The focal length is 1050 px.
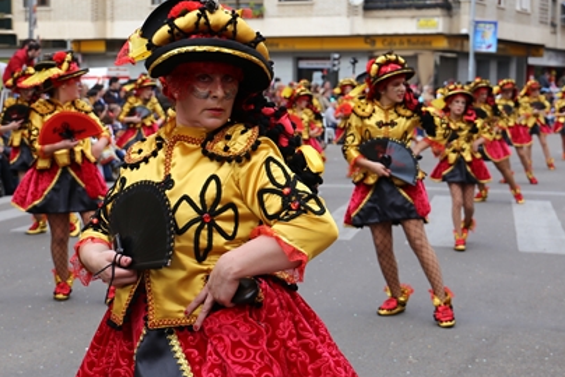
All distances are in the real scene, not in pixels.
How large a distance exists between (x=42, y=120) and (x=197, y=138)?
18.6 feet

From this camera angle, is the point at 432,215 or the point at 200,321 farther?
the point at 432,215

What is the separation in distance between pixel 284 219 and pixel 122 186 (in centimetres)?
55

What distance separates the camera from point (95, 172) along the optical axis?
861 cm

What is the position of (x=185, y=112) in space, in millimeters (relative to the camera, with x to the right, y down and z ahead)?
(-290, -227, 3123)

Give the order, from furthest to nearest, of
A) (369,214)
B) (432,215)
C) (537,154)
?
1. (537,154)
2. (432,215)
3. (369,214)

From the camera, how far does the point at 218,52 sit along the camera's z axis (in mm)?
2954

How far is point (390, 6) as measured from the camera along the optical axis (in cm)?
4604

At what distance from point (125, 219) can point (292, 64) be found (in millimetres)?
45503

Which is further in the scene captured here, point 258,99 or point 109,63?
point 109,63

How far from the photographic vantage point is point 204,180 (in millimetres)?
3013

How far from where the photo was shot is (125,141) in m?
17.6

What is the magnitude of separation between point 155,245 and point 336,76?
42.9 metres

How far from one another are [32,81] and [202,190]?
18.6ft

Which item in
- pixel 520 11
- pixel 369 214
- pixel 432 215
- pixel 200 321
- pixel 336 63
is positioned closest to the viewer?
pixel 200 321

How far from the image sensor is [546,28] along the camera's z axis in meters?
55.5

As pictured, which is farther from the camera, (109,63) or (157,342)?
(109,63)

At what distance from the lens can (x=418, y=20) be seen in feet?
151

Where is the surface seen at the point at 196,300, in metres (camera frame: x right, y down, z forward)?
(-0.24, 0.31, 2.93)

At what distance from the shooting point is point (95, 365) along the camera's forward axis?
3.12m

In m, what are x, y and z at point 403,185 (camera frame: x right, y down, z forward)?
(0.87, -0.03, 7.70)

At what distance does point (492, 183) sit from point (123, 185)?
1674cm

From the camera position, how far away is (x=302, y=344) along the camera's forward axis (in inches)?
121
